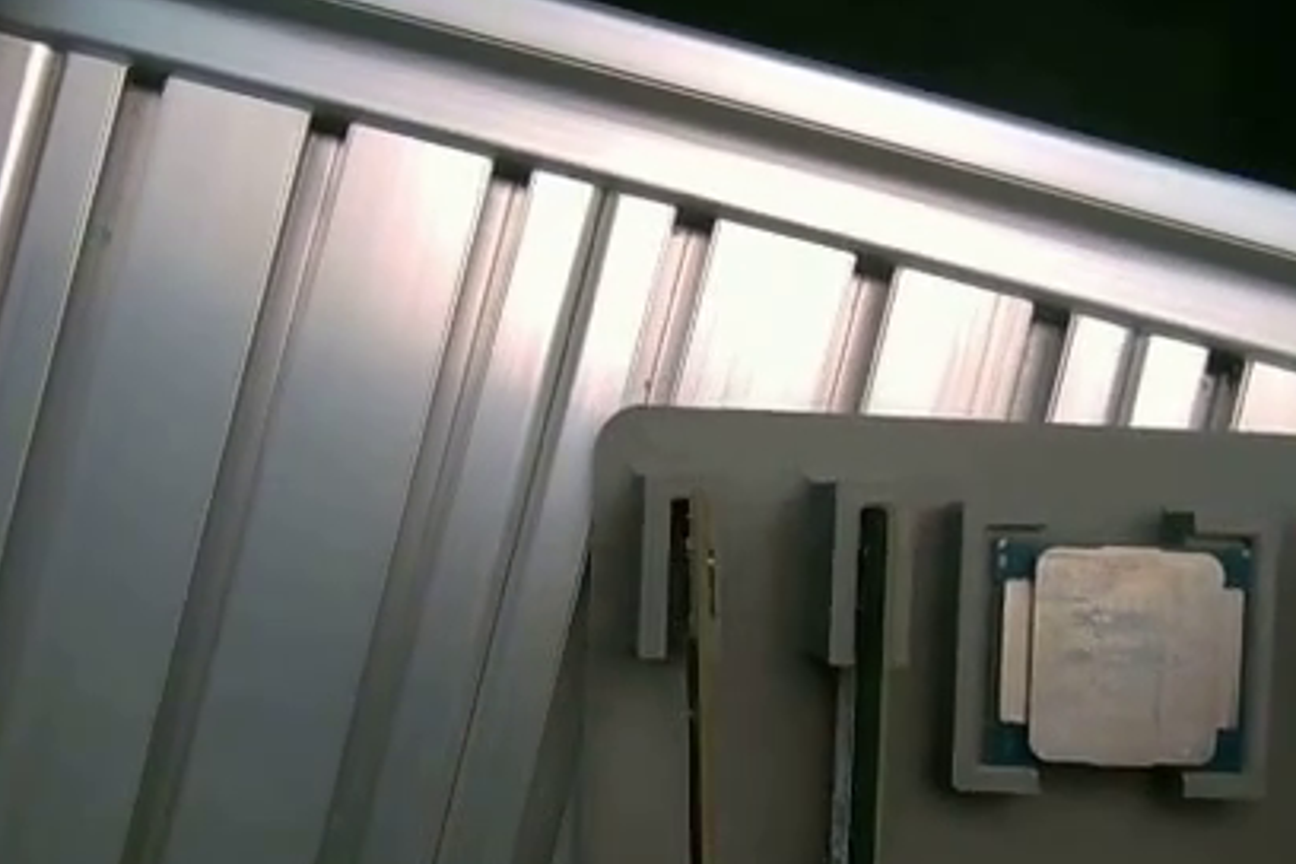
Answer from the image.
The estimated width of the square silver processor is 4.9 centimeters.
